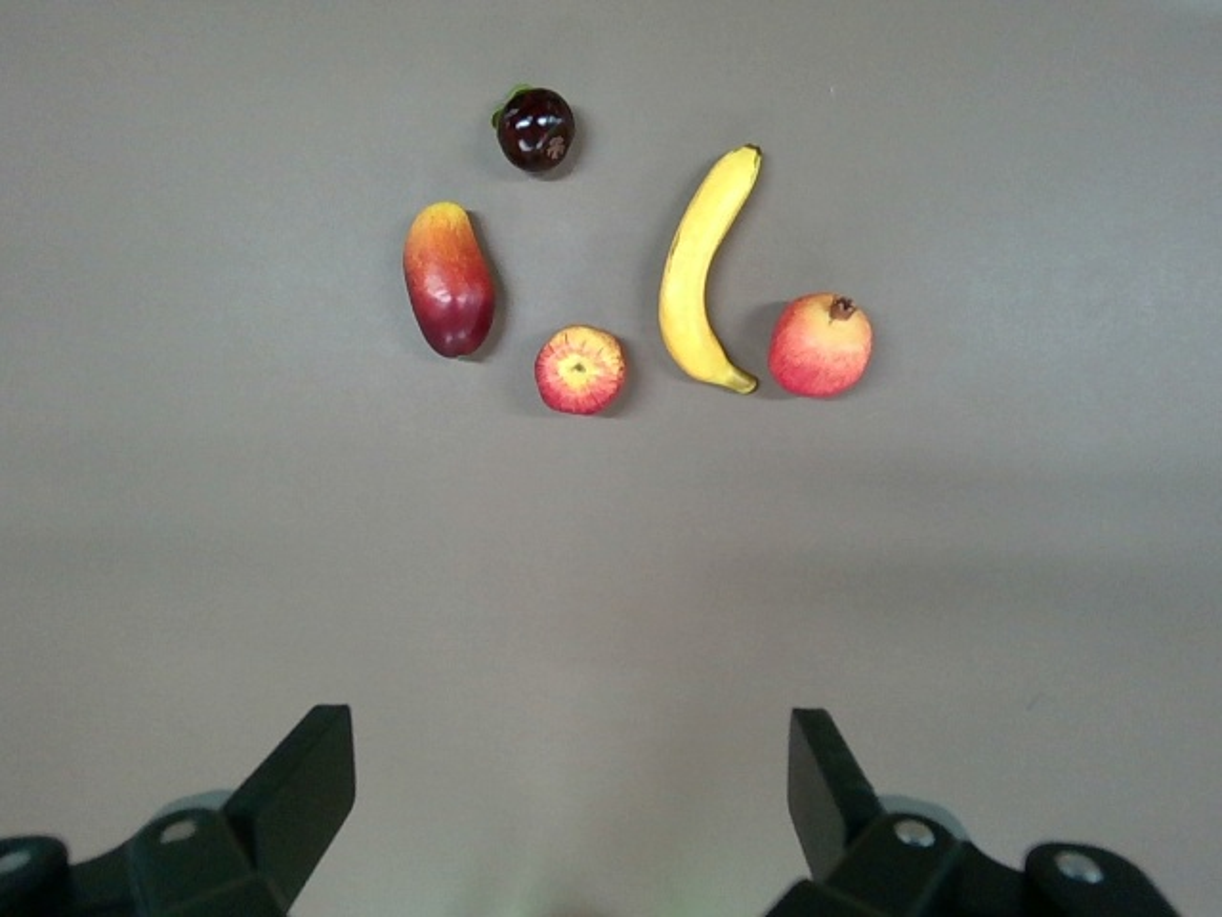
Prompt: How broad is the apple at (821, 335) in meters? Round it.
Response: Around 0.07 m

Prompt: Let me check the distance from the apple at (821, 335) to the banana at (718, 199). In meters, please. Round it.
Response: Around 0.13 m

